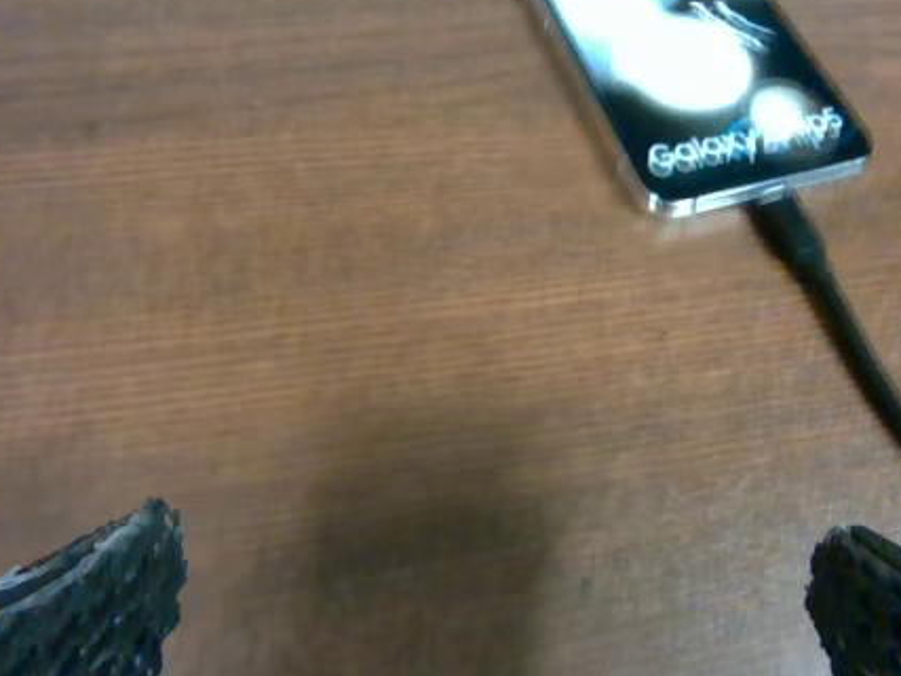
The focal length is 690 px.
- From this vantage point, how far off is the phone located at (x=729, y=121)? Answer in a sentence.
- From the viewpoint of this photo, the phone located at (x=729, y=121) is 182 mm away.
- Do we move right or left to line up with the phone located at (x=729, y=121)? Answer in a sentence.
- The phone located at (x=729, y=121) is positioned to the gripper's right.
- up or down in the cam view to aim at the phone located at (x=729, y=121)
Answer in a sentence.
- From the wrist cam's viewpoint, getting the tool on the phone located at (x=729, y=121) means going up.
